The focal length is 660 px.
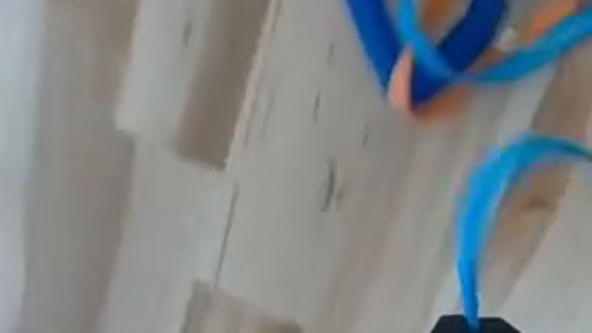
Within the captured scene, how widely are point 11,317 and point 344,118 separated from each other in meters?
0.162

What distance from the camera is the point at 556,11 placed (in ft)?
0.577

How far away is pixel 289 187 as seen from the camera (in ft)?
0.715

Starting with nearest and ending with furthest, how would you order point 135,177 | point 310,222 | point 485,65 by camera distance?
point 485,65 < point 310,222 < point 135,177

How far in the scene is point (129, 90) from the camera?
0.239 meters

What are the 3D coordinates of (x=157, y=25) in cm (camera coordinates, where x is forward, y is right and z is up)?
(23.2, -4.4, 4.5)

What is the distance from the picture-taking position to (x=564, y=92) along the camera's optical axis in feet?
0.587

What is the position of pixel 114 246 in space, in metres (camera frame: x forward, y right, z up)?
(0.250, -0.064, -0.030)

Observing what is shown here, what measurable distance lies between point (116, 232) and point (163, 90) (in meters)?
0.055

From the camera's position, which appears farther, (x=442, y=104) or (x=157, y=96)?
(x=157, y=96)

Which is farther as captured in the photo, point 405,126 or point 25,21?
point 25,21

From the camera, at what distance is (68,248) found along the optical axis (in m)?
0.259

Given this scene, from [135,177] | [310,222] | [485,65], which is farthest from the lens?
[135,177]

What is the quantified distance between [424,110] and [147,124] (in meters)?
0.097

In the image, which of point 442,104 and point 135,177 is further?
point 135,177

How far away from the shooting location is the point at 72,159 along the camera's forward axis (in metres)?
0.253

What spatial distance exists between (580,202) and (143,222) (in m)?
0.149

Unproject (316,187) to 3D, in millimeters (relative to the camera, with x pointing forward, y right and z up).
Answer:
(214, 7, -7)

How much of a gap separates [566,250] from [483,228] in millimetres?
25

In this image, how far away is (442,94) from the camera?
19.2 centimetres

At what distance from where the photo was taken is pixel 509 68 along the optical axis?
18.2cm

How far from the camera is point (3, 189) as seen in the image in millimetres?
268

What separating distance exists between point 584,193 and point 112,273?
0.168 m
